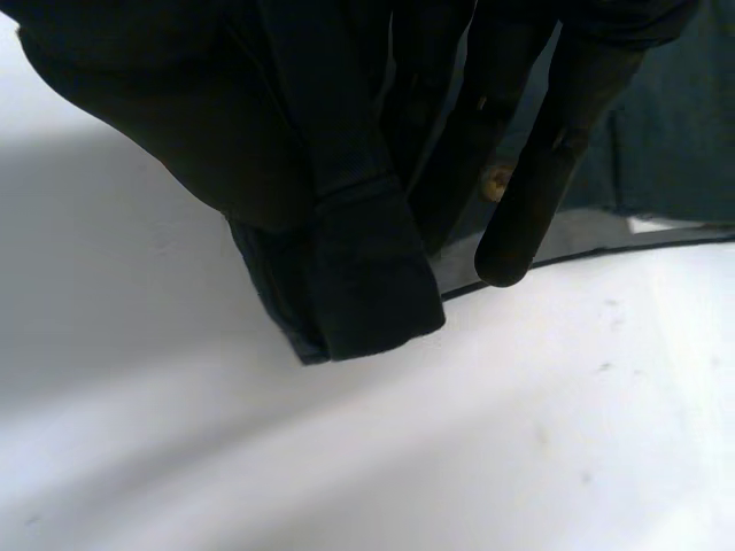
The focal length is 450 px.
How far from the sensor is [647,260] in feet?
0.840

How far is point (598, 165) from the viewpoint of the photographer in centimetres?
24.5

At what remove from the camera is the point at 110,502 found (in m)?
0.142

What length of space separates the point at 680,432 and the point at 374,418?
7.52 inches

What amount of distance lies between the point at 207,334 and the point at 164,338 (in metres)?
0.014

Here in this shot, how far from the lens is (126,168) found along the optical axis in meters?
0.150

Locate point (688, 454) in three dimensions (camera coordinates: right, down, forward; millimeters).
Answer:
(182, 102, 251)

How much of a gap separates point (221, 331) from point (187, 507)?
5.9 cm

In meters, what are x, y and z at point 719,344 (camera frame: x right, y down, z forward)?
(0.219, 0.045, 0.275)

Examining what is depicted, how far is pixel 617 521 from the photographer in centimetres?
22.3

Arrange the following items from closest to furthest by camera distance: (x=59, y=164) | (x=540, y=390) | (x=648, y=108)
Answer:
1. (x=59, y=164)
2. (x=540, y=390)
3. (x=648, y=108)

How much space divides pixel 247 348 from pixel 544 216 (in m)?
0.107

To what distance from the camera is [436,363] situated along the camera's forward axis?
0.625ft

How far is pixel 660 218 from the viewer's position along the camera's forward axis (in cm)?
25.6

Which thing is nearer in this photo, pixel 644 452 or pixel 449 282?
pixel 449 282

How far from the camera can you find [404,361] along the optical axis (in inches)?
7.28

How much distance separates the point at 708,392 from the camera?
26.6cm

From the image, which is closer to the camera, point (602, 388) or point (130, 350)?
point (130, 350)

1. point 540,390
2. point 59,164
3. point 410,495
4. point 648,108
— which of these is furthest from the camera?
point 648,108

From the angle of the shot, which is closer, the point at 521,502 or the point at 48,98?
the point at 48,98

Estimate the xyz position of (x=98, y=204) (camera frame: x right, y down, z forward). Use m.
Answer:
(-0.086, -0.022, 0.146)

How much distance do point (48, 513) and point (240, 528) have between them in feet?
0.191

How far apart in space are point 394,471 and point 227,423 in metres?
0.068
